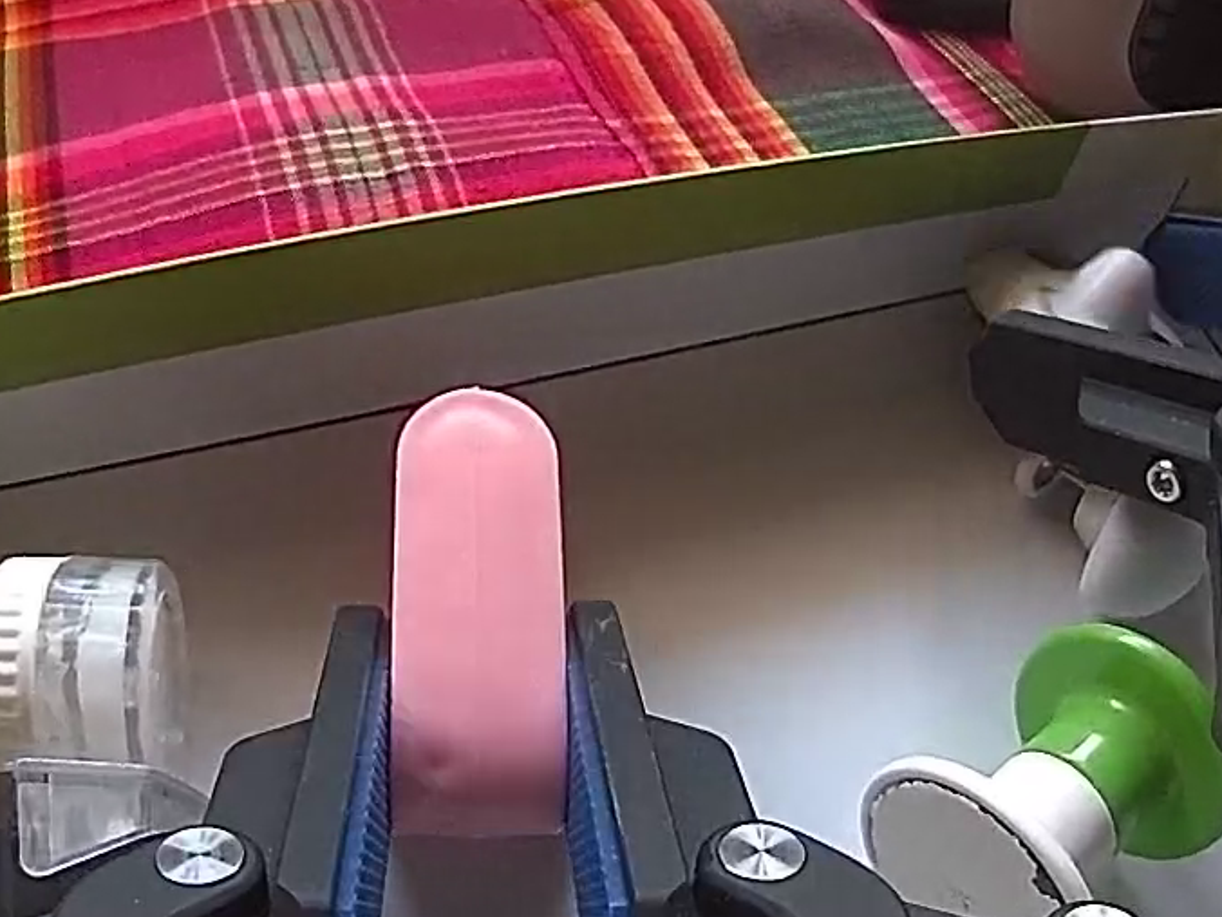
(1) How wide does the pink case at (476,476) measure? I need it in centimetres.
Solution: I'd put it at 1.7cm.
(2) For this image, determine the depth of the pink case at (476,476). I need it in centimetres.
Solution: I'd say 11.6cm.
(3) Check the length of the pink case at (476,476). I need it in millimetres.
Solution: Probably 47mm.
